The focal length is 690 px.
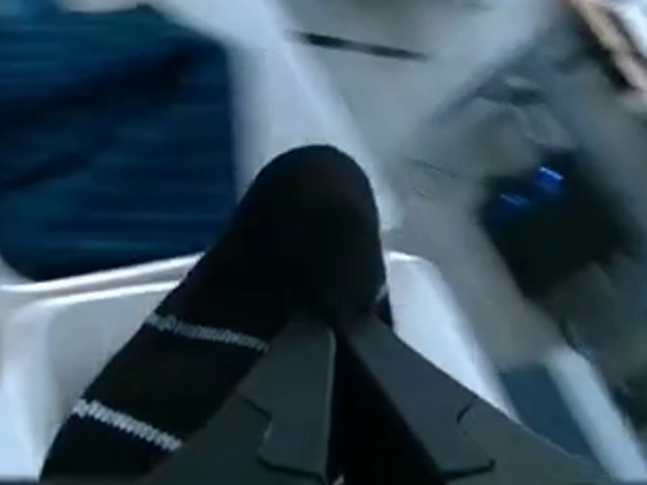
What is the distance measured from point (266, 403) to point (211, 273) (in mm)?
44

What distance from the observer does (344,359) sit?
92 millimetres

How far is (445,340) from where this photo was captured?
1.492 feet

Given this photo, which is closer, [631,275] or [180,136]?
[180,136]

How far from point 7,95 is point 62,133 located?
3.2 cm

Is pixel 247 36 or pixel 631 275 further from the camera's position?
pixel 631 275

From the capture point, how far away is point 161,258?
1.069ft

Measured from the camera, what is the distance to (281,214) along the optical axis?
4.27 inches

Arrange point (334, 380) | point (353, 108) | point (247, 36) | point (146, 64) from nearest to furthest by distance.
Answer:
point (334, 380), point (146, 64), point (247, 36), point (353, 108)

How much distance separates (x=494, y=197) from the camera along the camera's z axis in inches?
109.07

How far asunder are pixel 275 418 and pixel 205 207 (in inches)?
11.35

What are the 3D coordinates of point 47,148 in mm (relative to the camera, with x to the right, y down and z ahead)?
(-136, -46, 323)

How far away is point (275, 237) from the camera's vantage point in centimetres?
10.8

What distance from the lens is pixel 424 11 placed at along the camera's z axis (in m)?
3.419

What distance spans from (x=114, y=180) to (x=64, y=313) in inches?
3.22

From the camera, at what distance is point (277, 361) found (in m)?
0.083

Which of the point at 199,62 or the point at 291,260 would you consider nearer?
the point at 291,260

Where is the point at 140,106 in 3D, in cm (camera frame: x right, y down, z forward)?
(-9.4, -6.9, 33.9)

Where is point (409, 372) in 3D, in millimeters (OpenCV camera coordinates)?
(10, 15, 82)

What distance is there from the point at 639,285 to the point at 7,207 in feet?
8.991

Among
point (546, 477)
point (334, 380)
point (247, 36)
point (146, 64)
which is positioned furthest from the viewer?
point (247, 36)

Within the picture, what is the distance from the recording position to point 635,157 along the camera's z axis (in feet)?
8.750

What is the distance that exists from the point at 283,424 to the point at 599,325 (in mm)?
2892
